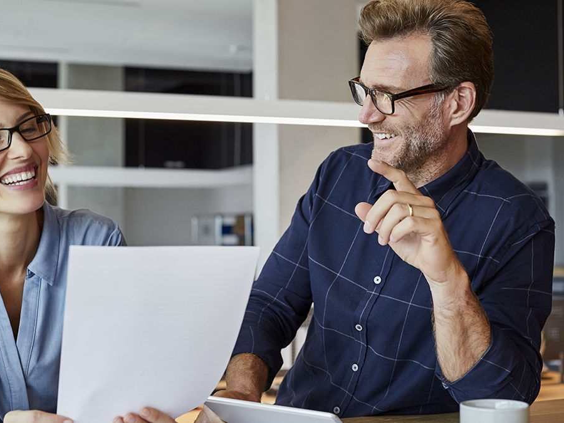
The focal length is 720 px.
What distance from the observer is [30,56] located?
674 centimetres

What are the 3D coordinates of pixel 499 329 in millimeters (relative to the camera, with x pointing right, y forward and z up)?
(357, 1199, -193)

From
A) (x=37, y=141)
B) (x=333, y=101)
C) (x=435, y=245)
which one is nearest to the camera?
(x=435, y=245)

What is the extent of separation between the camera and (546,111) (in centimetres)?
527

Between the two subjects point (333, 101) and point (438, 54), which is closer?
point (438, 54)

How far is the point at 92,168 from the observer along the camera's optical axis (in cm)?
648

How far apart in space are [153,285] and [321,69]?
366 cm

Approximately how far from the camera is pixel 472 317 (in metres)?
1.13

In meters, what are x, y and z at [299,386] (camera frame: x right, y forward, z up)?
(0.04, 1.52, -0.37)

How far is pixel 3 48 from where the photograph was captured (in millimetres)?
6346

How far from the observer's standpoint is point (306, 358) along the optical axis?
1515 millimetres

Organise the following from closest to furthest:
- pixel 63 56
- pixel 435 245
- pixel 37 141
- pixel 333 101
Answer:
pixel 435 245
pixel 37 141
pixel 333 101
pixel 63 56

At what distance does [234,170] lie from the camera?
7.14 m

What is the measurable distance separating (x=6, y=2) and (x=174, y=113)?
11.4 feet

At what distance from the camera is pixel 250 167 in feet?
24.3

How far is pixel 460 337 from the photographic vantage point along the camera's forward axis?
44.6 inches

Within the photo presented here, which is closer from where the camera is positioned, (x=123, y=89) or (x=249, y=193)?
(x=123, y=89)

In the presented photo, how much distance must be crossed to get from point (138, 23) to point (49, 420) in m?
5.15

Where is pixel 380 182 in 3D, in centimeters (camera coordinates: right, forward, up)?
(21, 153, 6)

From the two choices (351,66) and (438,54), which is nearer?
(438,54)

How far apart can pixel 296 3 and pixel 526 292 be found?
339 cm

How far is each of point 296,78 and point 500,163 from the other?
17.1ft

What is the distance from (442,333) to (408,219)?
241 millimetres
